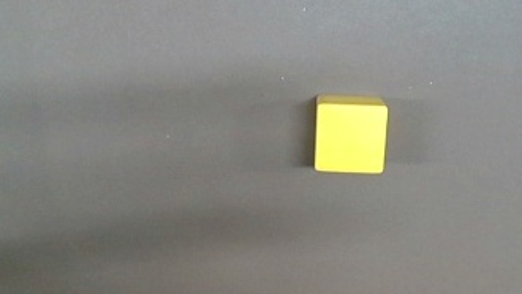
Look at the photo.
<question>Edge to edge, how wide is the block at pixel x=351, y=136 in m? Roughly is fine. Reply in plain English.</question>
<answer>Maybe 0.05m.</answer>
